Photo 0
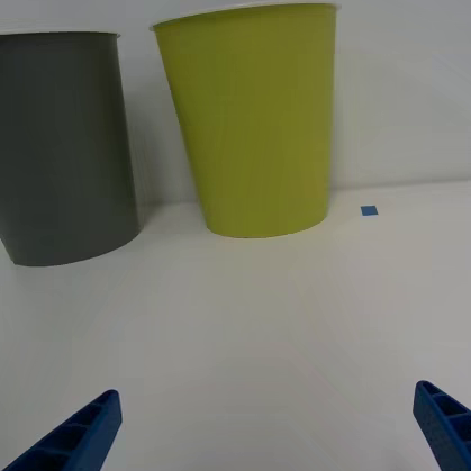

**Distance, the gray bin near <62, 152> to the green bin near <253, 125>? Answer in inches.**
8

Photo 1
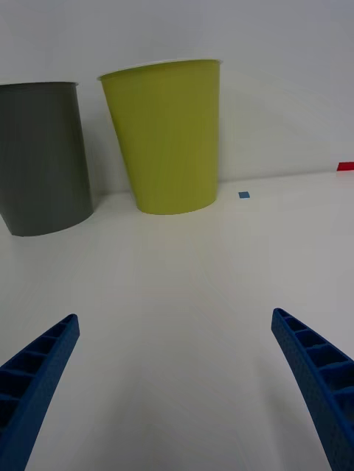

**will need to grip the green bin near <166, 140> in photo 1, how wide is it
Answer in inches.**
7

